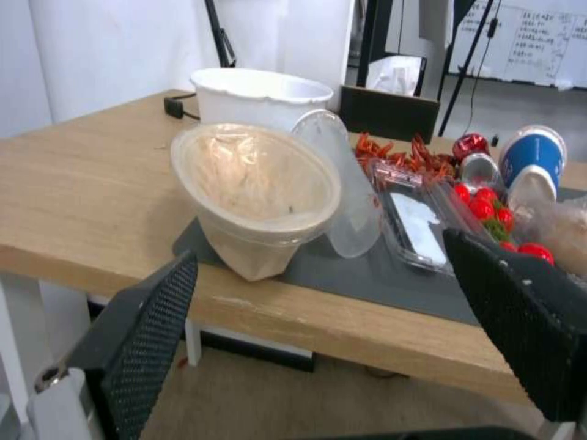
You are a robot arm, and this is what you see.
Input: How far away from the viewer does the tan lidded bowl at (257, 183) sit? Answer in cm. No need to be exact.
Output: Roughly 33cm from the viewpoint.
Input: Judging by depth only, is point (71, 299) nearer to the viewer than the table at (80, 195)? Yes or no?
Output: No
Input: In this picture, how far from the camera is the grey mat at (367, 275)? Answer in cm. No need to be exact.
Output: Roughly 27cm.
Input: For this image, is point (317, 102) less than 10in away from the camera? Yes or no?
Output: No
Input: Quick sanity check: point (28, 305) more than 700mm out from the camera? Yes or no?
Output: No
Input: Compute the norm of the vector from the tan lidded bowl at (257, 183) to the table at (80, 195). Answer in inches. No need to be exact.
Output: That's roughly 8in.
